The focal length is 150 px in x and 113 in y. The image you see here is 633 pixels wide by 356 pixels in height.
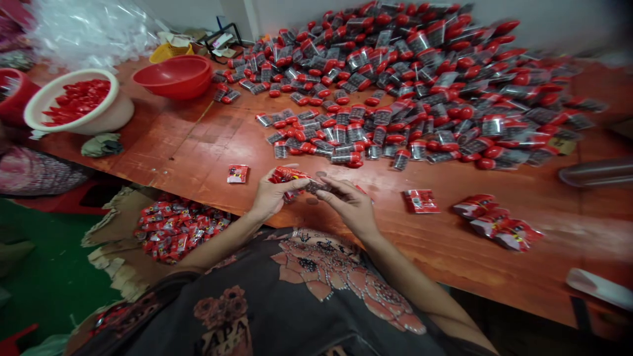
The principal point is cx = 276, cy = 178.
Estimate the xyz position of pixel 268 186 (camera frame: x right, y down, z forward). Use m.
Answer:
(-0.014, 0.019, 0.278)

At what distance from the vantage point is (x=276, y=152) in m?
0.461

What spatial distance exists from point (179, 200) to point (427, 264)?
812 millimetres

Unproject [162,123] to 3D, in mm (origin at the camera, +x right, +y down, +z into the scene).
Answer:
(-424, -266, 573)

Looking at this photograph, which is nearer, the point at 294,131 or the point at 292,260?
the point at 292,260

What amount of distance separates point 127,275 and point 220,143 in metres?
0.651

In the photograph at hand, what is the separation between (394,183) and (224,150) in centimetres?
50.0

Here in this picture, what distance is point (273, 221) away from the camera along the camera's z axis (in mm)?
401

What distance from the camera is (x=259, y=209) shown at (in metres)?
0.271

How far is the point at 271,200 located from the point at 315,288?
0.156m

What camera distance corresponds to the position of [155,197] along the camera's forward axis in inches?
27.66

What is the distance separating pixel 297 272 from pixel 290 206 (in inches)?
9.38

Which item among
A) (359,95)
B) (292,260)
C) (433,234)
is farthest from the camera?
(359,95)

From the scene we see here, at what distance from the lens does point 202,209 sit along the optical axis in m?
0.696

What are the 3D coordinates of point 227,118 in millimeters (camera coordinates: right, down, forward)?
(-169, -272, 535)

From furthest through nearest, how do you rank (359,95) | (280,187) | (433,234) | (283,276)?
(359,95) > (433,234) > (280,187) > (283,276)

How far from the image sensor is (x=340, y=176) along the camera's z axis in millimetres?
423

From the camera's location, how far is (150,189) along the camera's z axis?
67.8cm

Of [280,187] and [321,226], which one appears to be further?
[321,226]

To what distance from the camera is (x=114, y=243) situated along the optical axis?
59.6cm

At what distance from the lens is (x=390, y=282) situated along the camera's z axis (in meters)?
0.255

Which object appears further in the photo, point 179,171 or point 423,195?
point 179,171

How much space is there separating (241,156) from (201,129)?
214 mm
